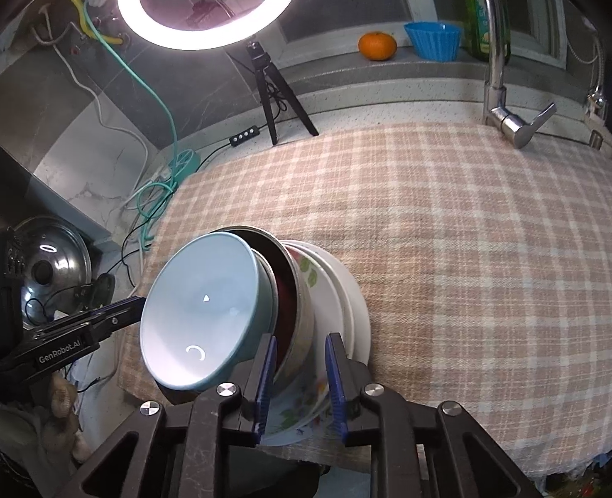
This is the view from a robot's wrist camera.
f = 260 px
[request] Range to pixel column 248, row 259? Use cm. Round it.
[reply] 15 centimetres
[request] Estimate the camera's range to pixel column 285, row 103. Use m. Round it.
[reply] 0.45 metres
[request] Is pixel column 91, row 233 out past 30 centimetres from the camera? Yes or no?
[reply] yes
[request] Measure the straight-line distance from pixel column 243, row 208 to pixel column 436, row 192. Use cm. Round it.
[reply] 26 centimetres
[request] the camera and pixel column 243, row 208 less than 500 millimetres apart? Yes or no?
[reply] yes
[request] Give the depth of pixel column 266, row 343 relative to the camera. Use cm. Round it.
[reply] 10 centimetres
